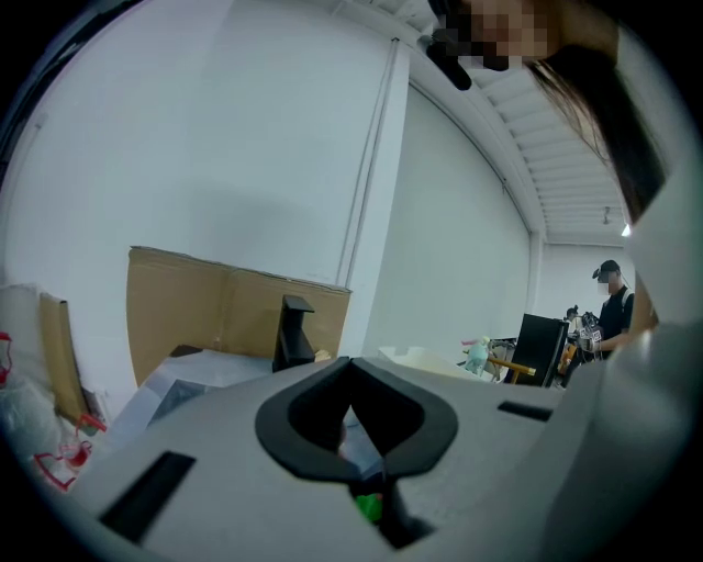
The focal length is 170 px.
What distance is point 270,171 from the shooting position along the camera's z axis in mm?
380

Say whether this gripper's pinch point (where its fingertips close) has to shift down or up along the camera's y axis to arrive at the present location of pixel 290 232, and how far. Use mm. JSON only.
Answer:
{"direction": "up", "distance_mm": 178}

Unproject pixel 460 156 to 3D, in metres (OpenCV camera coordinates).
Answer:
(0.926, -1.029, 1.046)

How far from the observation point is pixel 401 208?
0.793 meters

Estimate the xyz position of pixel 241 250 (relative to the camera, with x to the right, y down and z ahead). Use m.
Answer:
(-0.274, -0.070, 0.368)

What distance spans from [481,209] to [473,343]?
4.300 ft

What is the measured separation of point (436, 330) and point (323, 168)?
112.1 cm

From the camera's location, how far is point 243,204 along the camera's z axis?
1.182ft

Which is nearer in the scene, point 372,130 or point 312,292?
point 312,292

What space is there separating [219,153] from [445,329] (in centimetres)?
147.4

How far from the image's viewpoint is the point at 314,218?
17.46 inches

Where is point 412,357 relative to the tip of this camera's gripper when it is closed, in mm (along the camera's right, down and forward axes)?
(247, 272, 510)

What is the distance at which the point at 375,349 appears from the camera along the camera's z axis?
2.605ft

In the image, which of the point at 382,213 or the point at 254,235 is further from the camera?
the point at 382,213

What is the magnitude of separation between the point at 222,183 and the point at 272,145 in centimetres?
17.9

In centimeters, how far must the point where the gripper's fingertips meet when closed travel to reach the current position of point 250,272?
35.7

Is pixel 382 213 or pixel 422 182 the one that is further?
pixel 422 182

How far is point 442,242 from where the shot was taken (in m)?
0.960

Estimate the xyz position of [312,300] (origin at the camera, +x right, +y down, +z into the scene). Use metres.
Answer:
(-0.098, 0.056, 0.419)

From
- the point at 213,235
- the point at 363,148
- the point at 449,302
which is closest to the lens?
the point at 213,235

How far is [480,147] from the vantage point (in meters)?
1.207

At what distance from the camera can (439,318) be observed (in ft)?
3.350

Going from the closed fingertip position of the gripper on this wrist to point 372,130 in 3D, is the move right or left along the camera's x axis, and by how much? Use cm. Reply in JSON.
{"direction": "right", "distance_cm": 7.6}

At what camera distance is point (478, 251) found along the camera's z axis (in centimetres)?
120.6

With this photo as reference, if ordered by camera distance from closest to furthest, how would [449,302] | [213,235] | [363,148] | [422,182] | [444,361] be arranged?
[213,235] → [363,148] → [444,361] → [422,182] → [449,302]

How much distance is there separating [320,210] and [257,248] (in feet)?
0.661

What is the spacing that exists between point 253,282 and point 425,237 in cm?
88.2
